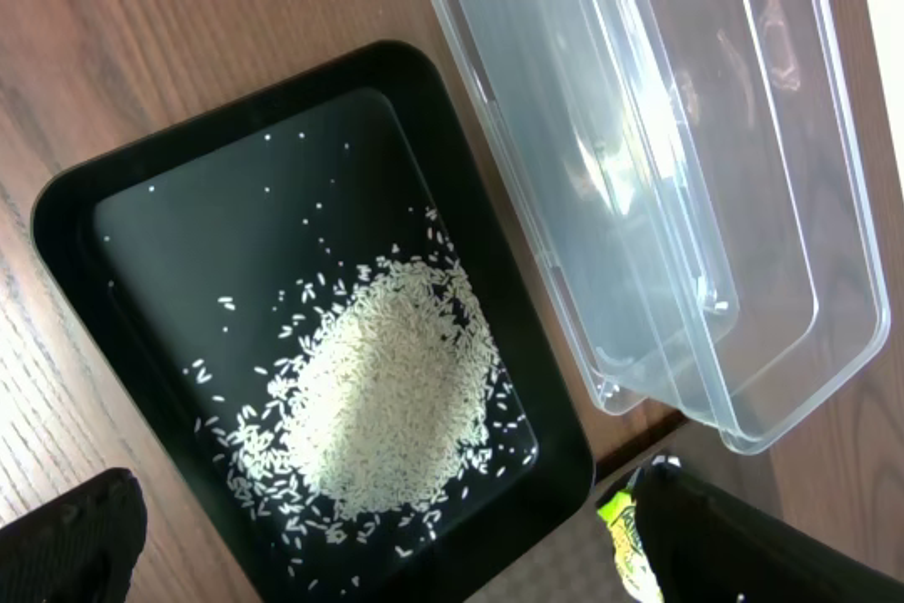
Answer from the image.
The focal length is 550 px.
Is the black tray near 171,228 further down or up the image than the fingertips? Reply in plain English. The black tray near 171,228 is further up in the image.
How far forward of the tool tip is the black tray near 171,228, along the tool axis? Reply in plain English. Looking down the gripper's axis, the fingertips are behind the black tray near 171,228 by 17.1 cm.
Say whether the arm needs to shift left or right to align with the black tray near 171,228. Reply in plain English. With respect to the fingers, the black tray near 171,228 is located on the left.
